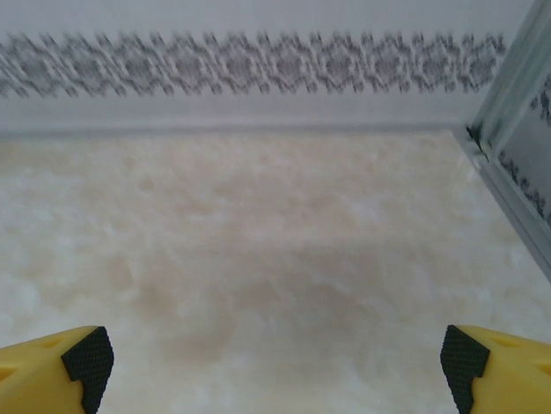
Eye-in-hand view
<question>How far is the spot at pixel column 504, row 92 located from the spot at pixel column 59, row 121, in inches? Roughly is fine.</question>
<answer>Around 23 inches.</answer>
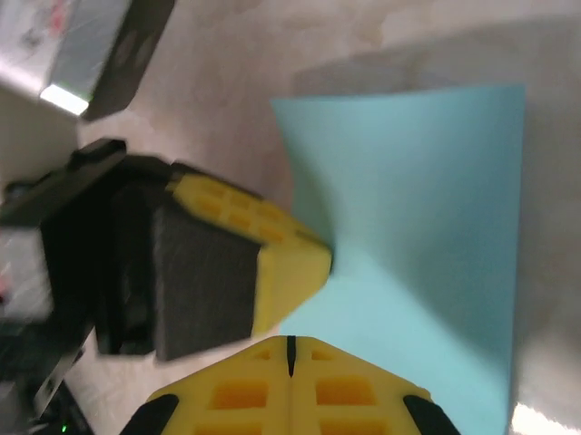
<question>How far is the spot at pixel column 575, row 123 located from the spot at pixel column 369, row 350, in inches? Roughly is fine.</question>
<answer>Around 4 inches.</answer>
